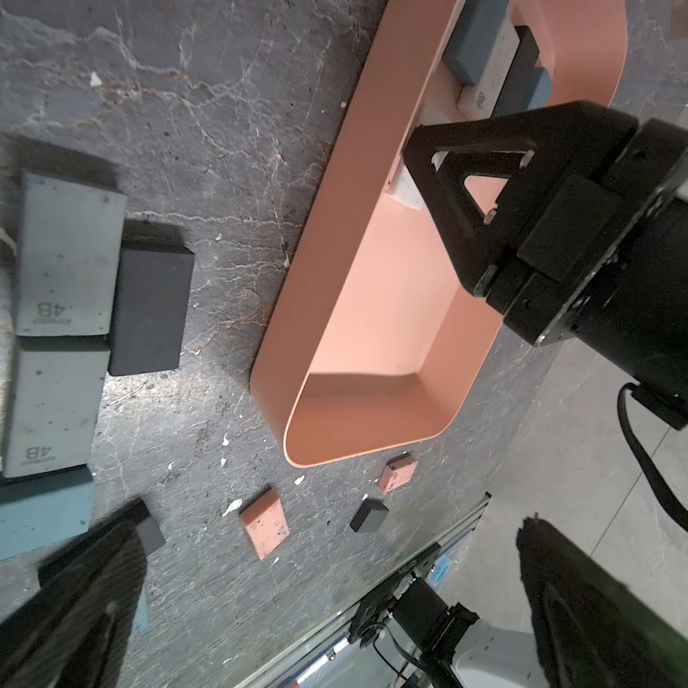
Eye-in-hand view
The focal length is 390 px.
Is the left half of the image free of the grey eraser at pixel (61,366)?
no
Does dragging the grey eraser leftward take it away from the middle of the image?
yes
